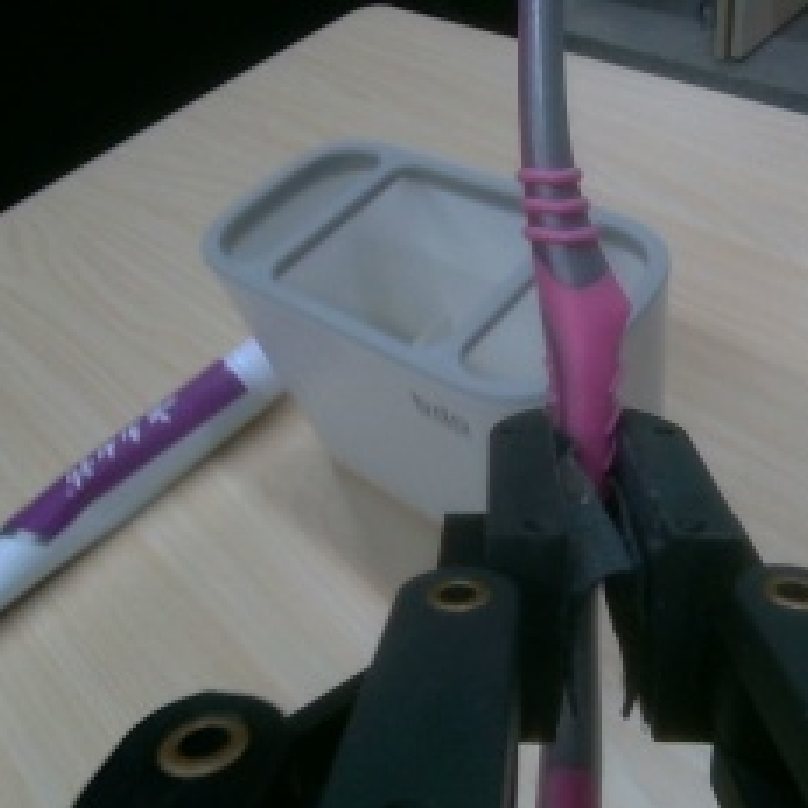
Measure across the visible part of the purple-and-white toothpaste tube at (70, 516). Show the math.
Physical size ≈ 2.8 cm
Edge pixels: (49, 488), (91, 544)
Apparent size = √((91 - 49)² + (544 - 488)²) = 70 px
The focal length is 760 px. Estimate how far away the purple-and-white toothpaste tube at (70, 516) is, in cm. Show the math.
Distance = focal length · physical size / apparent size = 760 · 2.8 / 70 = 30.4 cm
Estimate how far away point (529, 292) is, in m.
0.220
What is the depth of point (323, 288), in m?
0.277
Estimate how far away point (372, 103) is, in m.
0.522
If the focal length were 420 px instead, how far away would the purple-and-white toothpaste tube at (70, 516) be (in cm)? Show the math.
Distance = focal length · physical size / apparent size = 420 · 2.8 / 70 = 16.8 cm
